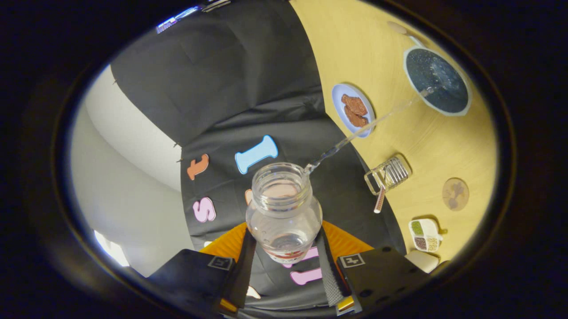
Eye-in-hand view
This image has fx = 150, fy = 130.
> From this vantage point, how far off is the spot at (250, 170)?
Looks like 82.6 cm.
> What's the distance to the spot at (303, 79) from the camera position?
About 79.4 cm from the camera.
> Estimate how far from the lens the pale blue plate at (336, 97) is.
Maybe 43.6 cm.
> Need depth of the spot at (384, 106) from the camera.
I'd estimate 25.1 cm.
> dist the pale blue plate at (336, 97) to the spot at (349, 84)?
My estimate is 12.0 cm.
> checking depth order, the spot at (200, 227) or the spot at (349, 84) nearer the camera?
The closer one is the spot at (349, 84).
